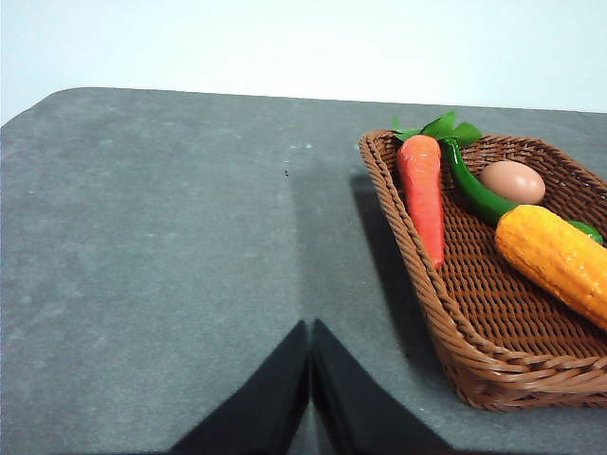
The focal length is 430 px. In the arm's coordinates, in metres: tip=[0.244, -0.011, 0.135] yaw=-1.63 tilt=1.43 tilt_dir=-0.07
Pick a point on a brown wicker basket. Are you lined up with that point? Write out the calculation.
Brown wicker basket: pixel (555, 362)
Where the gripper would land if it went straight down: below the picture
Gap right in the picture ≈ 0.110 m
Gap up in the picture ≈ 0.044 m
Picture right, in the arm's axes = (cos(yaw), sin(yaw)) = (cos(-1.63), sin(-1.63)) = (-0.059, -0.998)
Picture up, in the arm's axes = (-sin(yaw), cos(yaw)) = (0.998, -0.059)
Move = gap right * picture right + gap up * picture up = 0.110 * (-0.059, -0.998) + 0.044 * (0.998, -0.059) = (0.037, -0.112) m
Target = tip + move = (0.244, -0.011) + (0.037, -0.112) = (0.281, -0.123) m
Length of the move = sqrt(0.037^2 + (-0.112)^2) = 0.118 m
Lined up (within 0.02 m)? 0.118 >= 0.02, so no
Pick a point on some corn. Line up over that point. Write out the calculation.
Corn: pixel (548, 250)
Where the gripper would land if it went straight down: below the picture
Gap right in the picture ≈ 0.165 m
Gap up in the picture ≈ 0.156 m
Picture right, in the arm's axes = (cos(yaw), sin(yaw)) = (cos(-1.63), sin(-1.63)) = (-0.059, -0.998)
Picture up, in the arm's axes = (-sin(yaw), cos(yaw)) = (0.998, -0.059)
Move = gap right * picture right + gap up * picture up = 0.165 * (-0.059, -0.998) + 0.156 * (0.998, -0.059) = (0.146, -0.174) m
Target = tip + move = (0.244, -0.011) + (0.146, -0.174) = (0.390, -0.185) m
Length of the move = sqrt(0.146^2 + (-0.174)^2) = 0.227 m
Lined up to begin with (within 0.02 m)? 0.227 >= 0.02, so no
